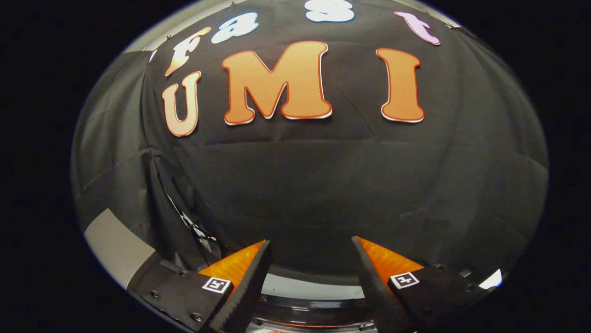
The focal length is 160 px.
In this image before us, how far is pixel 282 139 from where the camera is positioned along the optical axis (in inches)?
20.17

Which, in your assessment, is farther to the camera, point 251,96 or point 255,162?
point 255,162

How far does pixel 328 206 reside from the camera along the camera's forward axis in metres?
0.565

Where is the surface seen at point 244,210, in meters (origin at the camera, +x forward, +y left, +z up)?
(0.683, 0.232, -0.224)

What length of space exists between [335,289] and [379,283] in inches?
45.33

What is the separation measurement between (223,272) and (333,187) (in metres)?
0.488

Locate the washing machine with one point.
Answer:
[310, 311]

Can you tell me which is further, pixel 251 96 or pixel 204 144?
pixel 204 144

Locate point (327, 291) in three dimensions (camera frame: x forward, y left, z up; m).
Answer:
(0.770, -0.190, -0.976)

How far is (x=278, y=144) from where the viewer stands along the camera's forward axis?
1.712 ft

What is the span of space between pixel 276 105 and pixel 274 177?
0.283 meters

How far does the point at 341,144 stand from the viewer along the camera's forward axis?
478 mm

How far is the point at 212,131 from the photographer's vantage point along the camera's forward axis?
0.562 m

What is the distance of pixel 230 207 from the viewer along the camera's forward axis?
2.309ft

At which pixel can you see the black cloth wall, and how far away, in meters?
(310, 180), 0.543 meters

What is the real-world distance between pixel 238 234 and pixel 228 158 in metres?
0.503

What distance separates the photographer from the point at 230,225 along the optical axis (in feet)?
2.544

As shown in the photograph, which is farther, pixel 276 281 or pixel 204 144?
pixel 276 281

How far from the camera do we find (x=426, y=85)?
0.336m
